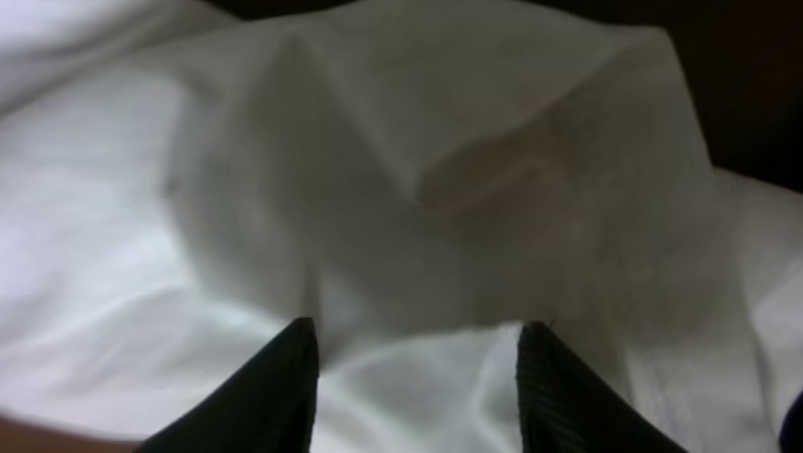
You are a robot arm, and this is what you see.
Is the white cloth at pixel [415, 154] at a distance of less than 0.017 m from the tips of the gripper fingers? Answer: No.
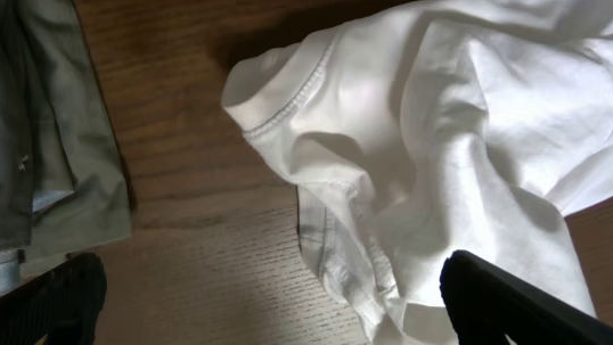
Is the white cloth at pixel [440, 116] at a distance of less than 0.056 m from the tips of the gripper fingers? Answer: No.
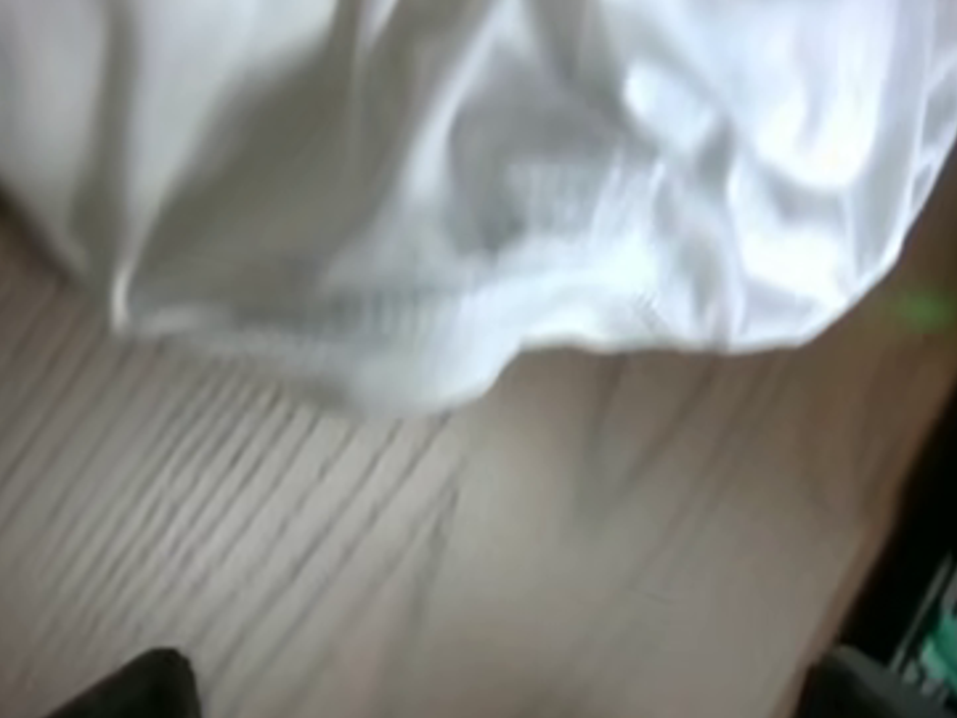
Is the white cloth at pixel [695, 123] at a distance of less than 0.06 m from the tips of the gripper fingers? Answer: No.
